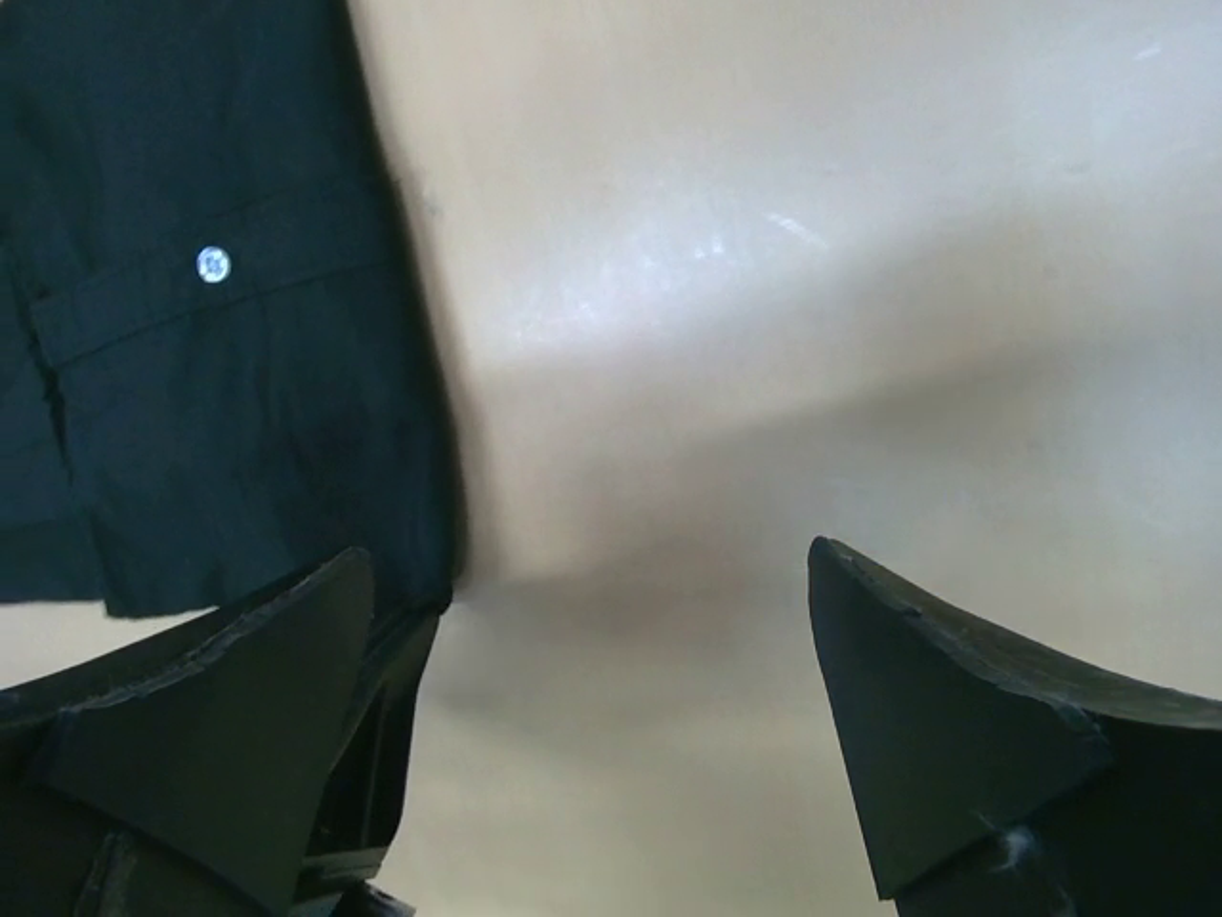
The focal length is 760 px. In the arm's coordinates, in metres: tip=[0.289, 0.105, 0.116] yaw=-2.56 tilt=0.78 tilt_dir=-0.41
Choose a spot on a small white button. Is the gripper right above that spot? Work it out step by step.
Small white button: pixel (212, 262)
Going straight down, the gripper lands at: (737, 466)
Error right in the picture ≈ -0.183 m
Error up in the picture ≈ 0.063 m
Picture right, in the arm's axes = (cos(yaw), sin(yaw)) = (cos(-2.56), sin(-2.56)) = (-0.836, -0.549)
Picture up, in the arm's axes = (-sin(yaw), cos(yaw)) = (0.549, -0.836)
Move = error right × picture right + error up × picture up = -0.183 × (-0.836, -0.549) + 0.063 × (0.549, -0.836) = (0.188, 0.048) m
Goal = tip + move = (0.289, 0.105) + (0.188, 0.048) = (0.477, 0.153) m
Length of the move = √(0.188² + 0.048²) = 0.194 m
Lined up (within 0.02 m)? 0.194 ≥ 0.02, so no
